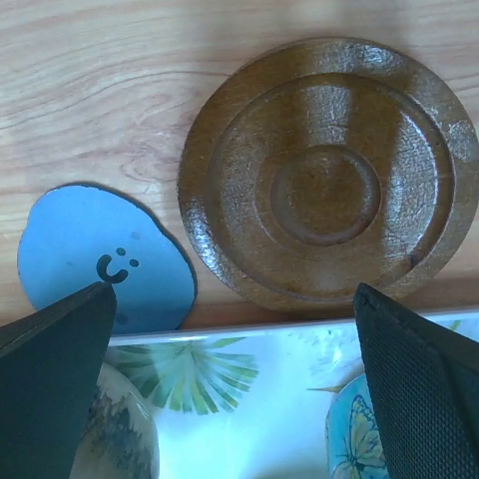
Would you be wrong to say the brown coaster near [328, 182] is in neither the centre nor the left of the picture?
no
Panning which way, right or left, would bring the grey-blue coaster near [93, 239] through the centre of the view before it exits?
left
